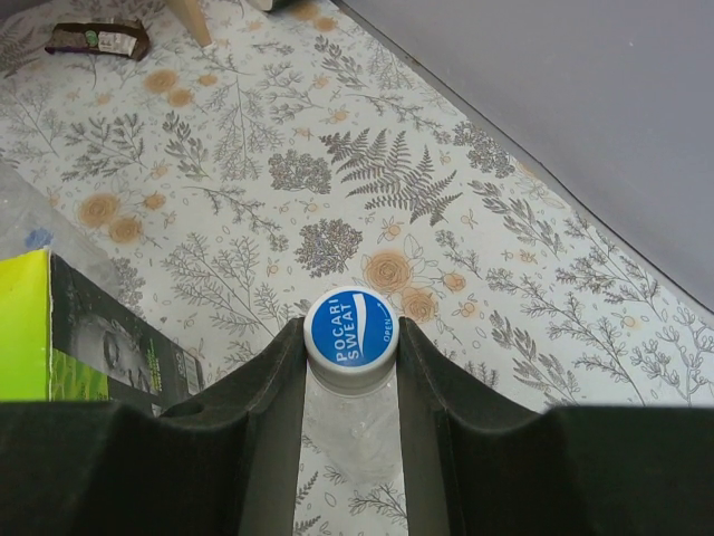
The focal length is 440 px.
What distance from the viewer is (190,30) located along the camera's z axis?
540 millimetres

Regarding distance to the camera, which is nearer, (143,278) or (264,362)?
(264,362)

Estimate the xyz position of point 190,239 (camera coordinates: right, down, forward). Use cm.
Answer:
(-15.5, -3.1, 40.6)

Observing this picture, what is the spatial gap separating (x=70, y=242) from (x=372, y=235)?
246 mm

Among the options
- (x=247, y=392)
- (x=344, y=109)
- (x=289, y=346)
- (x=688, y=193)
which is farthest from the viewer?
(x=344, y=109)

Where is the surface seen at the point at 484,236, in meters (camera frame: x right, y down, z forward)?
(0.116, -0.033, 0.398)

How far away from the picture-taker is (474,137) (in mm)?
453

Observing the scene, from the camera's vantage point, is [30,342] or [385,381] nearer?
[385,381]

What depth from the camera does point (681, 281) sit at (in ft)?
1.25

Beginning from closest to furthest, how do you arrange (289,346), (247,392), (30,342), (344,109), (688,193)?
(247,392) → (289,346) → (30,342) → (688,193) → (344,109)

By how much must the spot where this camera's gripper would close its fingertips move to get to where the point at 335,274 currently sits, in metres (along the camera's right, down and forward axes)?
(-0.018, -0.018, 0.236)

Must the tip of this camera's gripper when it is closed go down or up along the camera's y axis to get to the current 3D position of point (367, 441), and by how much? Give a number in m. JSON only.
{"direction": "down", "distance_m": 0.102}

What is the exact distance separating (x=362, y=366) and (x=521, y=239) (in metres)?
0.32

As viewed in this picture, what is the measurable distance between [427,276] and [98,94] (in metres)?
0.43

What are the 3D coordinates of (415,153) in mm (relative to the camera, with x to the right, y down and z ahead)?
(59, -121, 445)

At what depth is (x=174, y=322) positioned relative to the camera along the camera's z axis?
36.9cm

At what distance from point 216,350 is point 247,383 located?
0.29 metres

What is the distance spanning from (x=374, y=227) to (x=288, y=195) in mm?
91

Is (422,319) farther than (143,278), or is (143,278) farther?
(143,278)

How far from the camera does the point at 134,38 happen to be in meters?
0.52

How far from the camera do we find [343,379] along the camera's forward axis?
0.410 feet

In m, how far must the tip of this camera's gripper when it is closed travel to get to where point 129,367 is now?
0.15

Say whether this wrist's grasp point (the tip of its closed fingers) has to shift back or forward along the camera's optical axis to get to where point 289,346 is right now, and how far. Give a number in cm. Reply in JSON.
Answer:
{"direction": "back", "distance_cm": 3.5}

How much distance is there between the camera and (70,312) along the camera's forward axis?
0.19 m

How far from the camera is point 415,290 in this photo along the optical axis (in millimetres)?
376

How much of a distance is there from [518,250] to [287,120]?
0.28 m

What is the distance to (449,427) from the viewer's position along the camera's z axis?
2.49 inches
